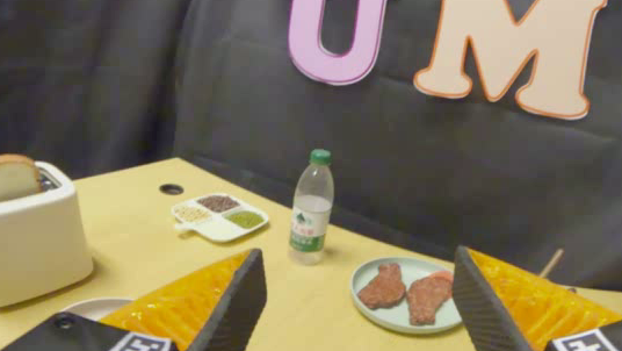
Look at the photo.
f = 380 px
Measured from the camera, the white plate at (91, 307) is 41.2 centimetres away.
Measured from the camera, the pale green plate at (383, 317) is 50.7 centimetres away.
The estimated depth of the spot at (308, 279) from the camera is 63.1 centimetres.
The distance between the camera and the spot at (520, 155) comes out to 67.1 centimetres.
From the spot at (308, 279) to the spot at (520, 155) it is 48.2 centimetres.
The z-distance from the camera to the green cap at (321, 158) is 60.4 centimetres.
